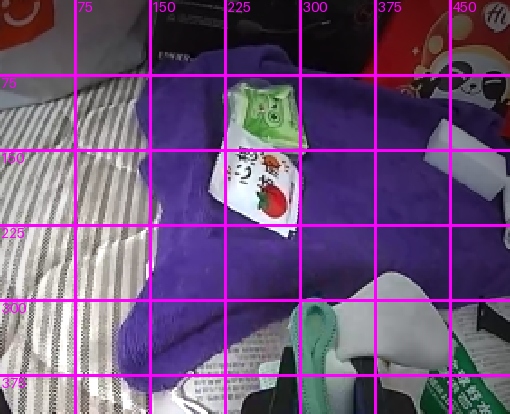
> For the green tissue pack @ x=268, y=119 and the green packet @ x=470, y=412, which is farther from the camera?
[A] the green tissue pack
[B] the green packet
A
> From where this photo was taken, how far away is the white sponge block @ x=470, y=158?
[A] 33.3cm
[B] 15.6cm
A
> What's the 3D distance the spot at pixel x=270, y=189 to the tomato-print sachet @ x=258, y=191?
1.0cm.
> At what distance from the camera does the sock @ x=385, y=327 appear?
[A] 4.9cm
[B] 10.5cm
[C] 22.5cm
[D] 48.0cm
B
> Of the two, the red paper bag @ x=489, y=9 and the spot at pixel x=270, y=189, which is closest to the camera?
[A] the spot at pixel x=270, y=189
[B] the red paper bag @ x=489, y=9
A
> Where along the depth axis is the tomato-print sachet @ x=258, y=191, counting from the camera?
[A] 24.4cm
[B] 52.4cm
A
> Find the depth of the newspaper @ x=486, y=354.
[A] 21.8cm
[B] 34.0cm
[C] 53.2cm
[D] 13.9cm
A
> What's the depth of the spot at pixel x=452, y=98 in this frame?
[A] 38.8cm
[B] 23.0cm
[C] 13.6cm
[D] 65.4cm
A
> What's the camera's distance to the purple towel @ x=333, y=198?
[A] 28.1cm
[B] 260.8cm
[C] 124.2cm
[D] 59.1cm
A
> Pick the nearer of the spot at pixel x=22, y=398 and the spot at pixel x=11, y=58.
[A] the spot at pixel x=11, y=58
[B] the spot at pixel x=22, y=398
B
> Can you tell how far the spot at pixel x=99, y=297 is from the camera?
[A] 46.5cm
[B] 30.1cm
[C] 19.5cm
C
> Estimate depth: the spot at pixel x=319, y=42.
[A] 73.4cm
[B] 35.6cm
B
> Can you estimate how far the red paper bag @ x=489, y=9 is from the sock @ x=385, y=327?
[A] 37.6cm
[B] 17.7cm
A
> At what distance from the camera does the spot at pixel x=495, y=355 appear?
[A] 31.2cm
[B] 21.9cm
B
